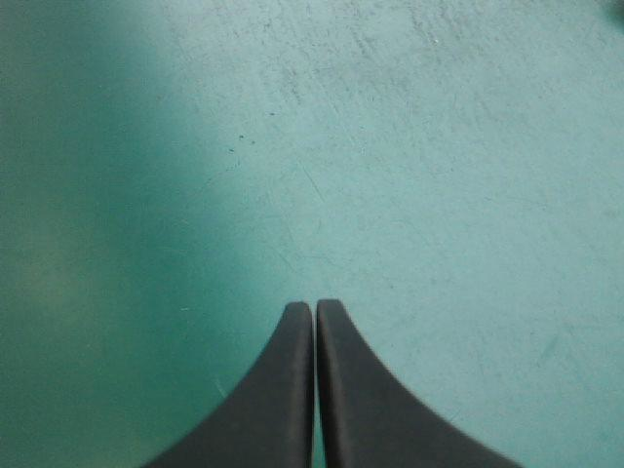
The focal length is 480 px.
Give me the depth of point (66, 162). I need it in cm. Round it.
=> about 36 cm
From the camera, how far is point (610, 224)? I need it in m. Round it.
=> about 0.31 m
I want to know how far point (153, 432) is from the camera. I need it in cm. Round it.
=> about 27 cm
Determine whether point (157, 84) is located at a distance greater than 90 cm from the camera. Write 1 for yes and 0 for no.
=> 0
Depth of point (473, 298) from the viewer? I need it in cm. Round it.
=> about 29 cm
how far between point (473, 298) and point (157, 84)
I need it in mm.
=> about 285 mm
